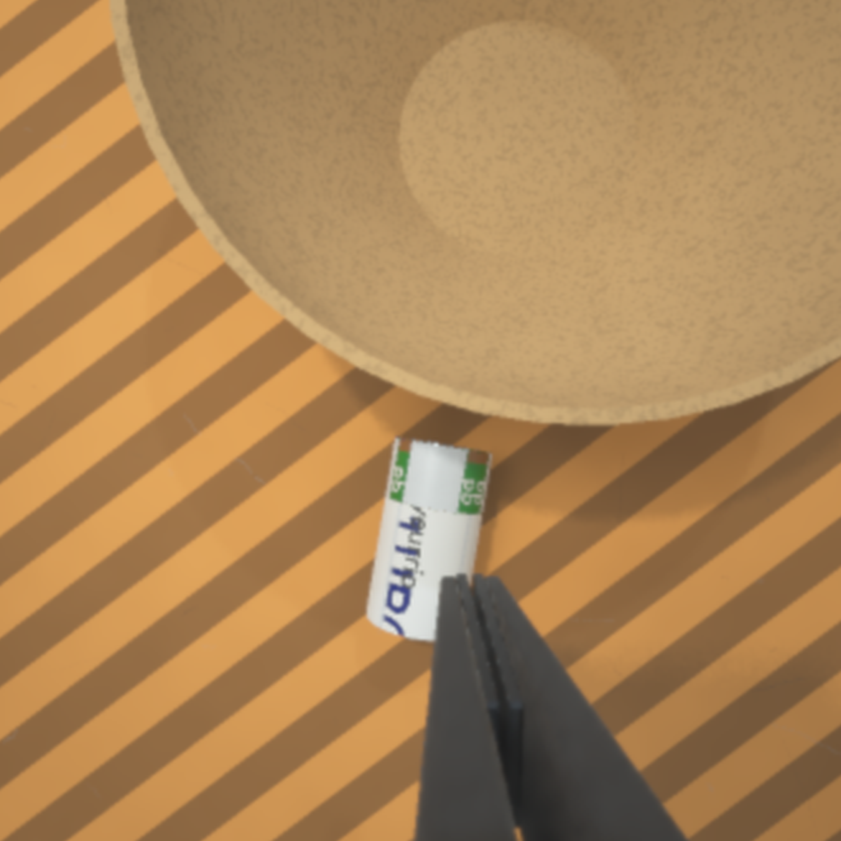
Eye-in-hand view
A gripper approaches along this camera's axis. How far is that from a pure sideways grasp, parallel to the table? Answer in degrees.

88 degrees.

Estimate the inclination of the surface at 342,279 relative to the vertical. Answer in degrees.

33 degrees.

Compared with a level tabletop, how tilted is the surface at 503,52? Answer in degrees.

0 degrees.

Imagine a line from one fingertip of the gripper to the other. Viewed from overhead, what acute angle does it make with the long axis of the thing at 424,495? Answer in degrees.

80 degrees.

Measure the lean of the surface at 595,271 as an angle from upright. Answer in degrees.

43 degrees.

